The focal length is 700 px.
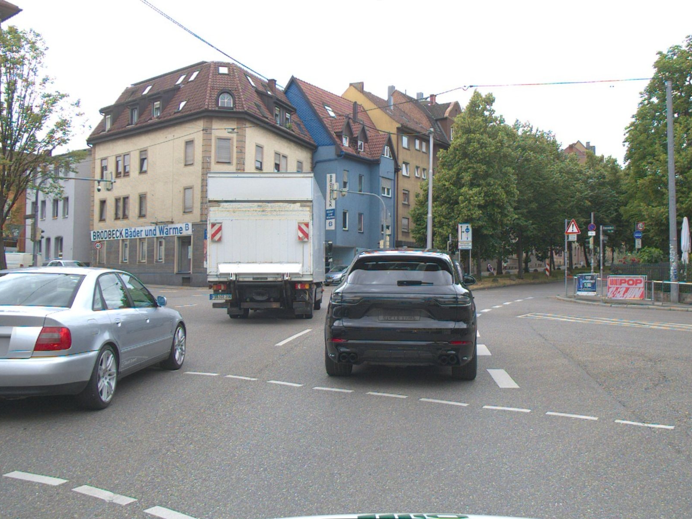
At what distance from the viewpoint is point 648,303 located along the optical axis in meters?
27.9

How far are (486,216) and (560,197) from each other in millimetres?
9483

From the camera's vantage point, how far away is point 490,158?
1810 inches

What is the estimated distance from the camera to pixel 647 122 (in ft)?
167

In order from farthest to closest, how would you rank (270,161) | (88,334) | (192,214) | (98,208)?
(98,208), (270,161), (192,214), (88,334)

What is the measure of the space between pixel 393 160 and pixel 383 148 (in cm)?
211

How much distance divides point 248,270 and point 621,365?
9.01m

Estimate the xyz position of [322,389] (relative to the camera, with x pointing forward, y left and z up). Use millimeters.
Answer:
(8359, 274, -1483)

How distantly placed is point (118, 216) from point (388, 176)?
23.6 m

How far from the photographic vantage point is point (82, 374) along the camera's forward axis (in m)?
6.47

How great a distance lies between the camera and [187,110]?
50237 millimetres

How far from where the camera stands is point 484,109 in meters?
47.2

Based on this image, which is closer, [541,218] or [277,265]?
[277,265]

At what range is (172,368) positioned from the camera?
370 inches

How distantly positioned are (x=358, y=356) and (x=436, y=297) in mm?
1407

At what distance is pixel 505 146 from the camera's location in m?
45.3

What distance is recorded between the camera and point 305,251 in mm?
16541

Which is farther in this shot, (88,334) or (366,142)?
(366,142)

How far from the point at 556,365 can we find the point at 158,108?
47636 millimetres

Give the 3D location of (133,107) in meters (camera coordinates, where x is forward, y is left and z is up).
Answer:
(55.14, 16.51, 11.29)

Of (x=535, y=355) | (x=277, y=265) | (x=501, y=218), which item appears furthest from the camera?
(x=501, y=218)

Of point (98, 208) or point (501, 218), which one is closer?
point (501, 218)

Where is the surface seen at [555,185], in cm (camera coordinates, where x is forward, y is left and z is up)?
(5068, -1543, 516)
